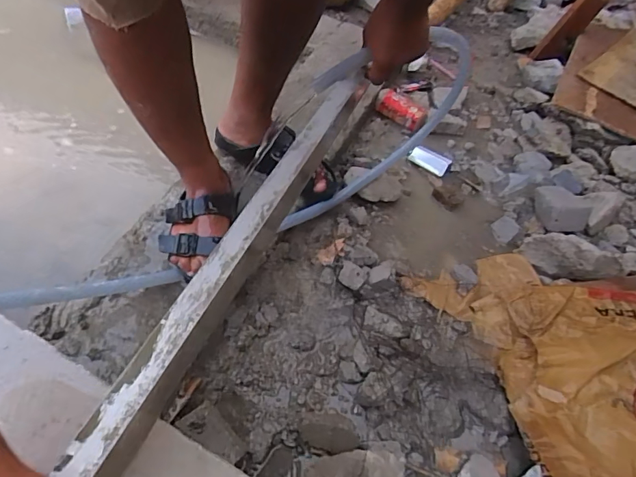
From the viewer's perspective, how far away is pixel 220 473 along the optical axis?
348mm

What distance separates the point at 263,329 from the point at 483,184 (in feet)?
2.118

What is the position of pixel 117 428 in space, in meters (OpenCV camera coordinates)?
(-0.133, 0.126, 0.310)

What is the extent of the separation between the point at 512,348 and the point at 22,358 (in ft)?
2.325

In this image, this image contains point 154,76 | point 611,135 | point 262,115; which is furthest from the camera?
point 611,135

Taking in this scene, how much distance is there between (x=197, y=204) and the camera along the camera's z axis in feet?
2.299

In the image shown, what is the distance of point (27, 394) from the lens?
1.191ft

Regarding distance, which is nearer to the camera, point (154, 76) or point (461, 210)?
point (154, 76)

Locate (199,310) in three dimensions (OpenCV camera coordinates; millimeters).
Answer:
(-96, 58, 377)

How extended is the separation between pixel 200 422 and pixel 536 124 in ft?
3.673

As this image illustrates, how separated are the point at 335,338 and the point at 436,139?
26.24 inches

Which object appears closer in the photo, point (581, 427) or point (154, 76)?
point (154, 76)

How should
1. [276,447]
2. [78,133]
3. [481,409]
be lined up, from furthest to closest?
[78,133]
[481,409]
[276,447]

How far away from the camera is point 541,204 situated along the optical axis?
101.7cm

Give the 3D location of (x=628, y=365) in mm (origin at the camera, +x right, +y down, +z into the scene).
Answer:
(499, 204, 753)

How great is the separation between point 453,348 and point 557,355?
6.26 inches

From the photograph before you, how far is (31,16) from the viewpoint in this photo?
4.757 feet

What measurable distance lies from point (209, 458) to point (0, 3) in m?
1.617

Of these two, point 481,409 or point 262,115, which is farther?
point 262,115

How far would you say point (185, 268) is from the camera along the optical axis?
2.235ft

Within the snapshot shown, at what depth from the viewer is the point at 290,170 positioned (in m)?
0.508

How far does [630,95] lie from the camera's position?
1337 millimetres

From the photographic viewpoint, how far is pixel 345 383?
0.683m
